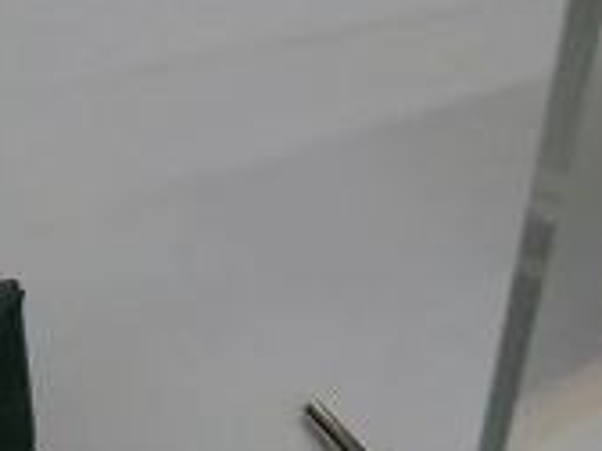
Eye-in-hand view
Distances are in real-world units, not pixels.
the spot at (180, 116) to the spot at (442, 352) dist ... 5.2 inches
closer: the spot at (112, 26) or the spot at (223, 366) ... the spot at (223, 366)
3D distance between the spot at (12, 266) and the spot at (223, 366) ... 2.7 inches
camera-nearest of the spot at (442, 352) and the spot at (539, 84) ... the spot at (442, 352)
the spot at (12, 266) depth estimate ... 8.5 inches
